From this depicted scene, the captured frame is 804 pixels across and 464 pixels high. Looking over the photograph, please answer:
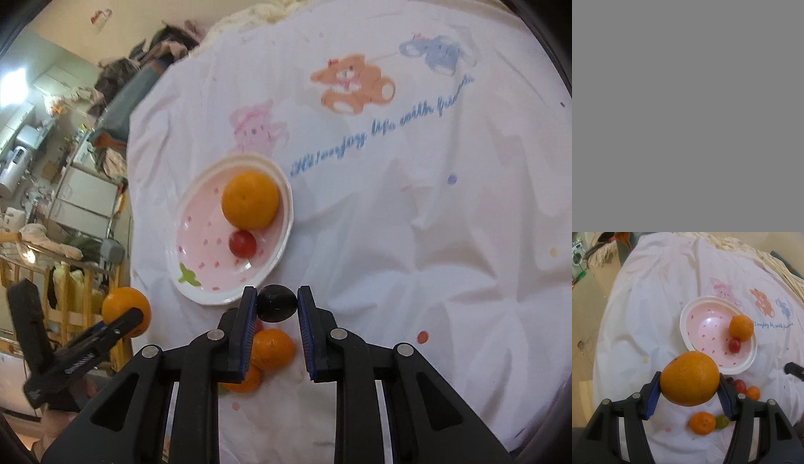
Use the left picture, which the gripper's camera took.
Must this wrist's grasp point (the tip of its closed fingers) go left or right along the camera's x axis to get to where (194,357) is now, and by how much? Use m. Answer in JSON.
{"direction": "left", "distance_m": 0.029}

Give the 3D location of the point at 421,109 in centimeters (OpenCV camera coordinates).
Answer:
(16.0, -14.3, 17.5)

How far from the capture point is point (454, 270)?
133 mm

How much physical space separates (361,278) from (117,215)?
264.5cm

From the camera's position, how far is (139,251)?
0.337 m

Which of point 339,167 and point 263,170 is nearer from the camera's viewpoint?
point 339,167

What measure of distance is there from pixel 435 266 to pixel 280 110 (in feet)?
0.952

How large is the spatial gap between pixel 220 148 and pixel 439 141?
1.038 feet

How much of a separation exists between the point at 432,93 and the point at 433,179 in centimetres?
12.3

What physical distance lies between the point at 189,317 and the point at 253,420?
0.154 m

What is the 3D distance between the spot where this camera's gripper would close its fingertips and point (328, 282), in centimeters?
7.2

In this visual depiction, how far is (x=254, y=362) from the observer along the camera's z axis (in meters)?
0.180

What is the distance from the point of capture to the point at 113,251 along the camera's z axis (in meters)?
1.523

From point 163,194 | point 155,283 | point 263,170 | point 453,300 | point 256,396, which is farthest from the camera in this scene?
point 163,194

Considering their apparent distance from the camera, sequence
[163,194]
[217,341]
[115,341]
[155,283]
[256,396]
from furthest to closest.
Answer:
[163,194], [155,283], [256,396], [115,341], [217,341]

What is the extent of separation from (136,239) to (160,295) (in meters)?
0.129

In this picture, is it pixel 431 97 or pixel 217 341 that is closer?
pixel 217 341

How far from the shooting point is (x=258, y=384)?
0.598 ft

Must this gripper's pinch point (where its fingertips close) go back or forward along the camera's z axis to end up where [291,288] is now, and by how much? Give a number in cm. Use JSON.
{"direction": "forward", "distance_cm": 8.0}

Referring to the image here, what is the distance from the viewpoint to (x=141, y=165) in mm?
446

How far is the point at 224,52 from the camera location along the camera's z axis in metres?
0.447

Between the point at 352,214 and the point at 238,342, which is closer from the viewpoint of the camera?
the point at 238,342

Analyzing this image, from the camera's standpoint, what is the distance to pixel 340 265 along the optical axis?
185 mm

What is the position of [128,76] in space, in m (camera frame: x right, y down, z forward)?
(-0.575, -0.622, 0.524)

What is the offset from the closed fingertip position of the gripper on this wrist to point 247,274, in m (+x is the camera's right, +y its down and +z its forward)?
(-0.034, 0.005, 0.113)

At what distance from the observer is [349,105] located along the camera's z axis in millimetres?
229

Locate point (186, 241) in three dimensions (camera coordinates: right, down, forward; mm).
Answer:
(-134, 5, 304)
